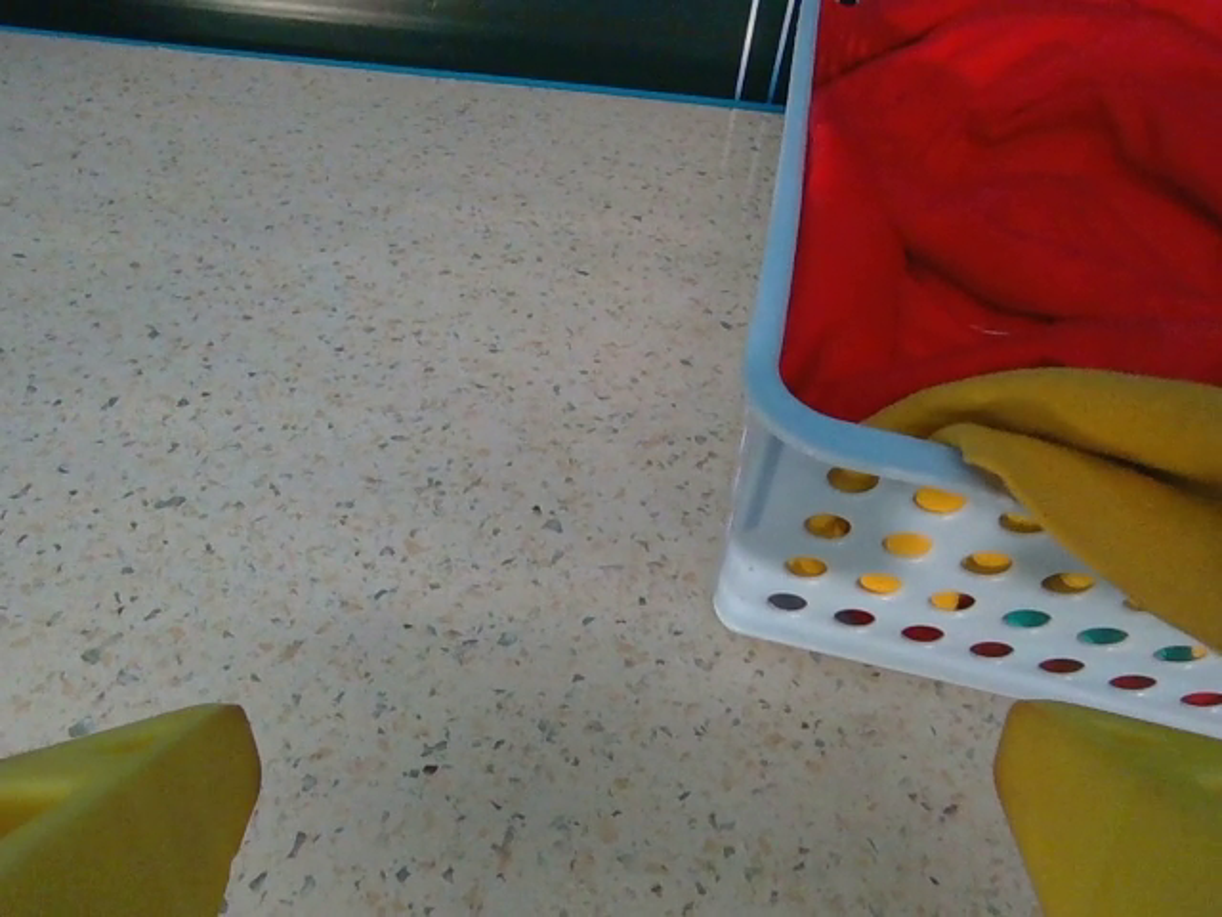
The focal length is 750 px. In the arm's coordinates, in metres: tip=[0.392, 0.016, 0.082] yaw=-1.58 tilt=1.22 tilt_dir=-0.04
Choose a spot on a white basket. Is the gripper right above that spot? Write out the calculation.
White basket: at (768, 409)
Going straight down, the gripper lands at: (590, 893)
Error right in the image ≈ 0.022 m
Error up in the image ≈ 0.048 m
Image right, in the arm's axes = (cos(yaw), sin(yaw)) = (cos(-1.58), sin(-1.58)) = (-0.009, -1.000)
Image up, in the arm's axes = (-sin(yaw), cos(yaw)) = (1.000, -0.009)
Move = error right × image right + error up × image up = 0.022 × (-0.009, -1.000) + 0.048 × (1.000, -0.009) = (0.048, -0.022) m
Target = tip + move = (0.392, 0.016) + (0.048, -0.022) = (0.440, -0.006) m
Distance to move = √(0.048² + (-0.022)²) = 0.053 m
Lined up (within 0.02 m)? 0.053 ≥ 0.02, so no
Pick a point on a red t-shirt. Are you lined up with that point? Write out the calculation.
Red t-shirt: at (1032, 191)
Going straight down, the gripper lands at: (590, 893)
Error right in the image ≈ 0.101 m
Error up in the image ≈ 0.137 m
Image right, in the arm's axes = (cos(yaw), sin(yaw)) = (cos(-1.58), sin(-1.58)) = (-0.009, -1.000)
Image up, in the arm's axes = (-sin(yaw), cos(yaw)) = (1.000, -0.009)
Move = error right × image right + error up × image up = 0.101 × (-0.009, -1.000) + 0.137 × (1.000, -0.009) = (0.136, -0.102) m
Target = tip + move = (0.392, 0.016) + (0.136, -0.102) = (0.528, -0.086) m
Distance to move = √(0.136² + (-0.102)²) = 0.170 m
Lined up (within 0.02 m)? 0.170 ≥ 0.02, so no
